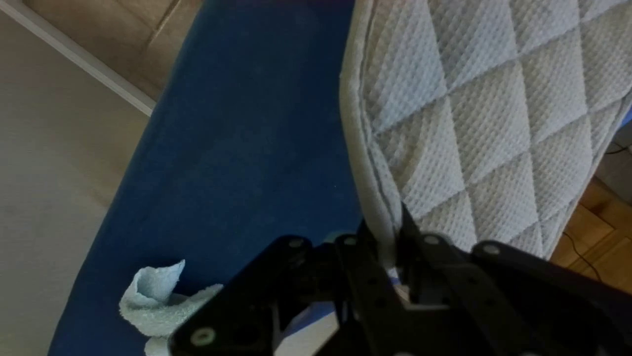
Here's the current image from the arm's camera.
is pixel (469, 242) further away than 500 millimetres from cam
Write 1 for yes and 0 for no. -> 0
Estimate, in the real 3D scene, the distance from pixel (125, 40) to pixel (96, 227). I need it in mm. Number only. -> 730
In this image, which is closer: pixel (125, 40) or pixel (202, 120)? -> pixel (202, 120)
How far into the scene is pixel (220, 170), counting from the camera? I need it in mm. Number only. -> 339
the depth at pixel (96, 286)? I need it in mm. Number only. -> 389
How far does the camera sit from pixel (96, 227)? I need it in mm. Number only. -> 690
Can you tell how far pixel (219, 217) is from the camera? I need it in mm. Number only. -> 359
